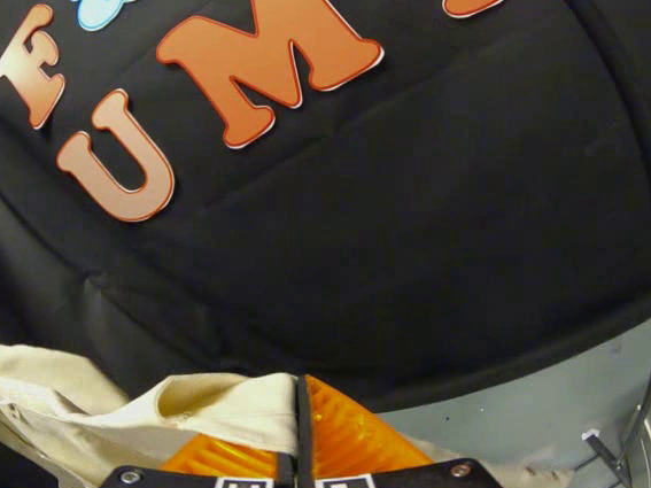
Operator: distance from camera to the surface at 273,170? A rough figure will do. Don't use digits.
Robot: Seventy-five centimetres
Operator: Of the two, the surface at 541,426 and the surface at 87,44, which is closest to the camera?
Robot: The surface at 87,44
Operator: How far from the camera would you say the surface at 100,76 is? A rough figure will do. Don't use digits.
Robot: Sixty-five centimetres
Operator: Judge whether the surface at 253,459 lies more than 20 centimetres away from the camera. (Y/N)
Robot: N
Operator: Please report the distance between the lens and the surface at 533,253. A rough figure will do. Don't use digits.
Robot: Seventy-nine centimetres
Operator: What's the camera depth reading for the surface at 234,233? A rough figure will do. Don't use digits.
Robot: Eighty-four centimetres
